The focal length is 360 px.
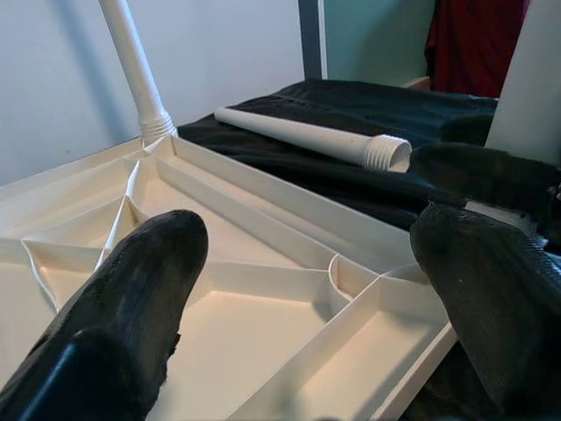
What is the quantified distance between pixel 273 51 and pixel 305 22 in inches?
4.21

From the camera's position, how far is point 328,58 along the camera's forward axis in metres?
0.946

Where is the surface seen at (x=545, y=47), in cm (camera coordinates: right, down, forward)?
(10.4, -6.5, 14.1)

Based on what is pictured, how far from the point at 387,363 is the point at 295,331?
0.057 metres

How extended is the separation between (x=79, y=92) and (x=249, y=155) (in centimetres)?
33.3

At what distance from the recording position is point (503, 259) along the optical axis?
2.56 inches

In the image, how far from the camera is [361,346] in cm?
19.9

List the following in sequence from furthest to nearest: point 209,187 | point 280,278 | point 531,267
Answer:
point 209,187 → point 280,278 → point 531,267

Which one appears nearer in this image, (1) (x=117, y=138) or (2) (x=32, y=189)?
(2) (x=32, y=189)

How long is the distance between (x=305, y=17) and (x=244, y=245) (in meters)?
0.714

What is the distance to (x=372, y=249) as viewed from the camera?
25.9cm

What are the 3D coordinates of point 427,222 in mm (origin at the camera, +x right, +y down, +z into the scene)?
(37, 3, 90)

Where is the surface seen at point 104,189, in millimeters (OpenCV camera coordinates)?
(-200, -25, 397)

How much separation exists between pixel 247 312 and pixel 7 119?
510 millimetres

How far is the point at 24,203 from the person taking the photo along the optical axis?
0.386 m

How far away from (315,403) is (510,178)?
0.140 meters

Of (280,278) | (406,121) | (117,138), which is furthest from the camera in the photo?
(117,138)

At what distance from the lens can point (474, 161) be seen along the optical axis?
0.161 meters

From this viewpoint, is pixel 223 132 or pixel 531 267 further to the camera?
pixel 223 132

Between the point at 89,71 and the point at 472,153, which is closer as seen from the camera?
the point at 472,153

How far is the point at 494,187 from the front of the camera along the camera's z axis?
0.518 feet

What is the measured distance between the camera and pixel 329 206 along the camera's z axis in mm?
291

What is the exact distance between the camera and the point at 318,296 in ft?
0.772
